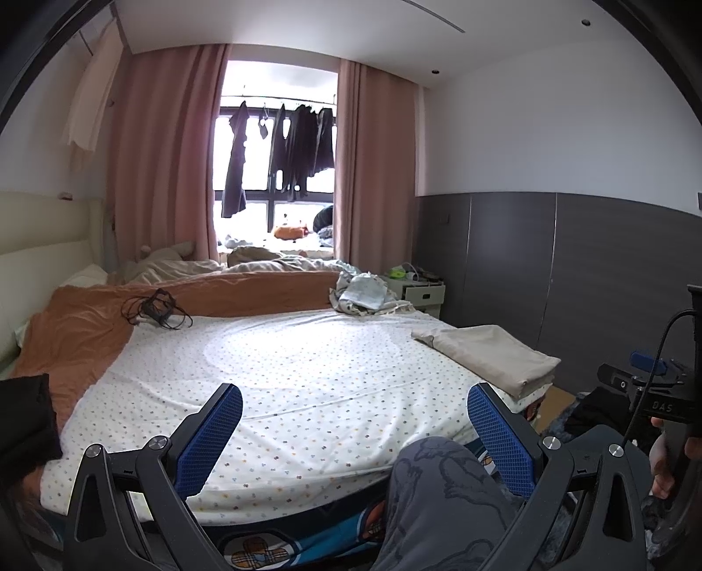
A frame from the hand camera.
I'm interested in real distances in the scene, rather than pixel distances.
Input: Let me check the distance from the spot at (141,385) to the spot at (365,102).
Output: Somewhere around 236 centimeters.
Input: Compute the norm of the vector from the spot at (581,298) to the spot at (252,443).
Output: roughly 165 centimeters
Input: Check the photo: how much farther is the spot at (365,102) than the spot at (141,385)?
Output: 128 centimeters.
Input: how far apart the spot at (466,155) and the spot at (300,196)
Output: That's roughly 146 centimeters.
